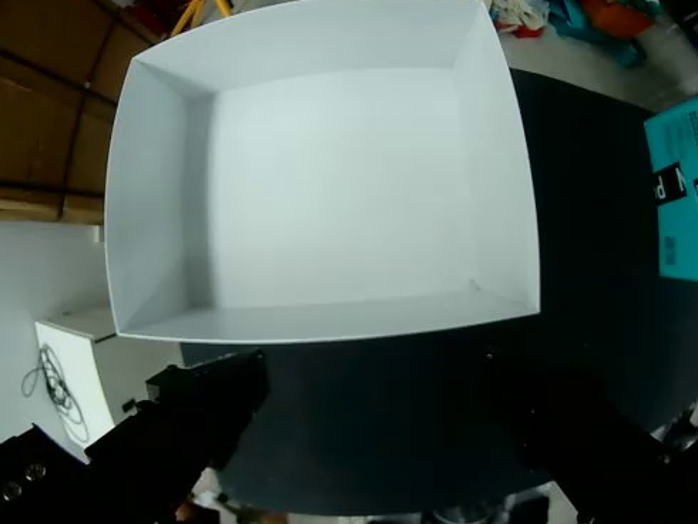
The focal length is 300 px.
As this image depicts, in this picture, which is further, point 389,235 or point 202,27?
point 389,235

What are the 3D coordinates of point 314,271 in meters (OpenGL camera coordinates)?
(-0.040, -0.011, -0.348)

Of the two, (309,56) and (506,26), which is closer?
(309,56)

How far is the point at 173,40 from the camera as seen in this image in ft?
0.684

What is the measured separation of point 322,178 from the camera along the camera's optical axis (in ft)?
1.117

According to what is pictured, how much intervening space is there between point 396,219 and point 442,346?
0.531ft

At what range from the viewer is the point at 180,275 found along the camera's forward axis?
34.6cm

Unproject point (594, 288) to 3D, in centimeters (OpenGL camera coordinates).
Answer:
(34.8, -4.2, -32.4)

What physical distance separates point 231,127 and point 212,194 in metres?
0.091

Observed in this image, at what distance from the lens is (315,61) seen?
30.4 centimetres

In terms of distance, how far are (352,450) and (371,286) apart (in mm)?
236

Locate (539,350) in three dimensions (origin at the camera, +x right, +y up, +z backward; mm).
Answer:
(252, -124, -335)

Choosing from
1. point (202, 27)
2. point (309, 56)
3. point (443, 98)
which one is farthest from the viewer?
point (443, 98)

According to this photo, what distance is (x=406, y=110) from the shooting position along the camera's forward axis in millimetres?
328

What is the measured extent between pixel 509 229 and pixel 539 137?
0.646ft

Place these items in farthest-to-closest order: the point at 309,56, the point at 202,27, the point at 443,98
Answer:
the point at 443,98 > the point at 309,56 > the point at 202,27

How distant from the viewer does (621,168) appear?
30.9cm

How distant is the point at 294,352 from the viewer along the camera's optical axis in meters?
0.356

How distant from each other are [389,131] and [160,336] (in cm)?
32.9

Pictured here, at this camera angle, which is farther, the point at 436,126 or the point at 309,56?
the point at 436,126

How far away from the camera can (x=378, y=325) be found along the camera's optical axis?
9.30 inches

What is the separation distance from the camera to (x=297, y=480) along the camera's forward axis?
14.58 inches

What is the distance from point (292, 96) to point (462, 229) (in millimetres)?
269
